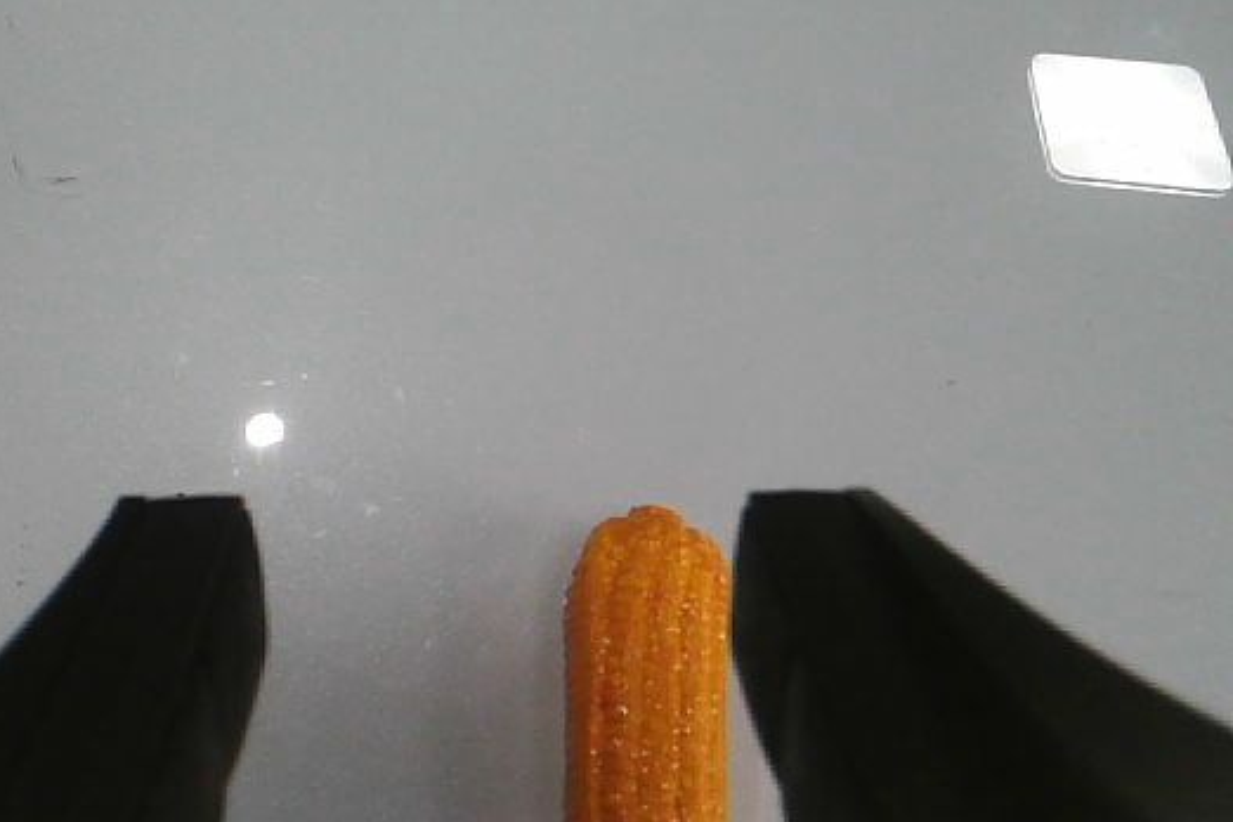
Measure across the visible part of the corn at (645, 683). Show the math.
Real size ≈ 4.2 cm
Edges: (568, 683), (726, 683)
Size in pixels = 726 - 568 = 158 px
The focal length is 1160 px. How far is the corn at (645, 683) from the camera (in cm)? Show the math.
Distance = focal length · real size / size in pixels = 1160 · 4.2 / 158 = 30.8 cm
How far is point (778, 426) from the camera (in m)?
0.40
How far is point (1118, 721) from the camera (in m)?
0.08
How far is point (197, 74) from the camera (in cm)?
51.9
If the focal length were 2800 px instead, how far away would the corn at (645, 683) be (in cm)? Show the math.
Distance = focal length · real size / size in pixels = 2800 · 4.2 / 158 = 74.4 cm
